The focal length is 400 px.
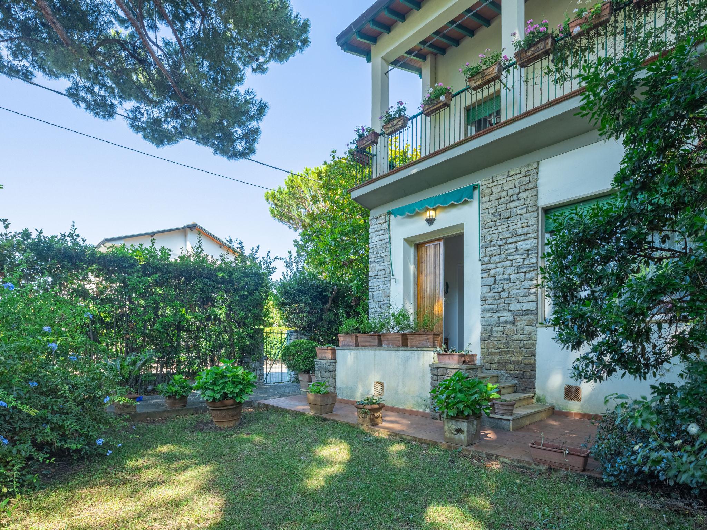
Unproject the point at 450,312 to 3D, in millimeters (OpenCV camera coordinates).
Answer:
(2242, 1099, 9164)

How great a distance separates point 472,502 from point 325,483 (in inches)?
45.2

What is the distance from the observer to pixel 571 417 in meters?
5.10

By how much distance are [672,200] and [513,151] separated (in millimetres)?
3717

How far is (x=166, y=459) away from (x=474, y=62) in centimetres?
862

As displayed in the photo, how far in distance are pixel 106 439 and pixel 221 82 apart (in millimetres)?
5495

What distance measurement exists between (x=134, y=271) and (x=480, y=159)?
6461 millimetres

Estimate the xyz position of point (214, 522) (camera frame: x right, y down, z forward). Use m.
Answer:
(-0.91, 1.68, 2.59)

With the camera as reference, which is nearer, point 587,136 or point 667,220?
point 667,220

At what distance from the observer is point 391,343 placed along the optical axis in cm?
601

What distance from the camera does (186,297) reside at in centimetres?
798

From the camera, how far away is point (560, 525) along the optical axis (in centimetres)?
246

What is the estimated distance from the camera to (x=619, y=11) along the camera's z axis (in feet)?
16.4

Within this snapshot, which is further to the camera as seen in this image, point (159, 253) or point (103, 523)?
point (159, 253)

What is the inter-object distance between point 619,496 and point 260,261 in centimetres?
777

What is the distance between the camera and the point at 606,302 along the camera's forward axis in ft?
9.51

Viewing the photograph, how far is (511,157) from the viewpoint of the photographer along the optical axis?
6117mm

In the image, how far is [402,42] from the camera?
7832mm

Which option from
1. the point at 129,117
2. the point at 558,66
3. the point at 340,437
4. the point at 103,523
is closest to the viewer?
the point at 103,523

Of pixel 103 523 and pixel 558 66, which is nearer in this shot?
pixel 103 523

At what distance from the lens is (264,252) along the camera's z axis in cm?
931

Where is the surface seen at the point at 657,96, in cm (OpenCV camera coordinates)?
(190, -105, 247)

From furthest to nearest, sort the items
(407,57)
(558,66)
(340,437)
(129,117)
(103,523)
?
(407,57) → (129,117) → (558,66) → (340,437) → (103,523)
